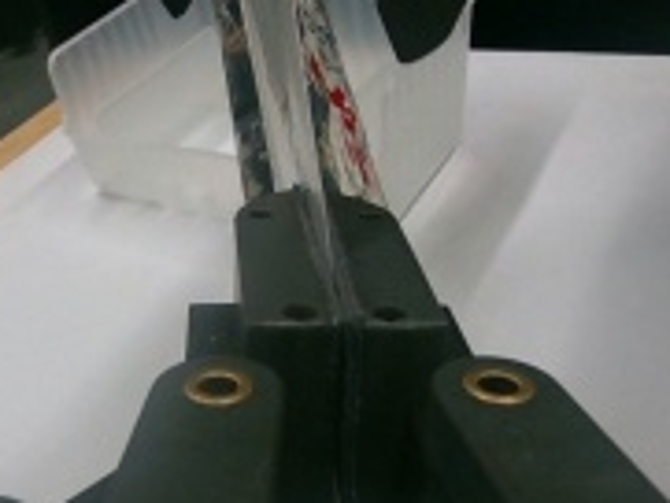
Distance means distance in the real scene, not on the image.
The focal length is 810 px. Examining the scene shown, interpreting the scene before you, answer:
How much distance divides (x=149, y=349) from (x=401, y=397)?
1.078 feet

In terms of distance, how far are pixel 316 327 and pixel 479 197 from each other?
391 mm

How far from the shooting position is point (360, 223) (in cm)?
11.4

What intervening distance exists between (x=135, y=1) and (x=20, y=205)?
0.516ft

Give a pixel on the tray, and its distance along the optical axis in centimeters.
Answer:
(138, 83), 51.5 centimeters

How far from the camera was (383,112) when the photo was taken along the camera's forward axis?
396 millimetres

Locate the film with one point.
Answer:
(286, 46)

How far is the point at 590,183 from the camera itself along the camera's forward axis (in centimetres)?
46.1

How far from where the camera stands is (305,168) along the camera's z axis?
0.409 feet

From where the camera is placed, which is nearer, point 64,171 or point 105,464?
point 105,464

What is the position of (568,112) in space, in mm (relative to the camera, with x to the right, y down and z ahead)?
(145, -87, 525)

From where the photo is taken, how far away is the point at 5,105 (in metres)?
2.43

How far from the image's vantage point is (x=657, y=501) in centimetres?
6.3

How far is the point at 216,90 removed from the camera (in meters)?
0.57

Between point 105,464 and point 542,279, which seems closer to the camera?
point 105,464

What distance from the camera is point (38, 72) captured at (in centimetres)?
261.0

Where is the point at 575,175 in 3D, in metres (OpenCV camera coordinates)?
(0.134, -0.042, 0.470)

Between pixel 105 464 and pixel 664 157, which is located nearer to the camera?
pixel 105 464

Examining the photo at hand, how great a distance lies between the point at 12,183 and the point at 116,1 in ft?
3.20
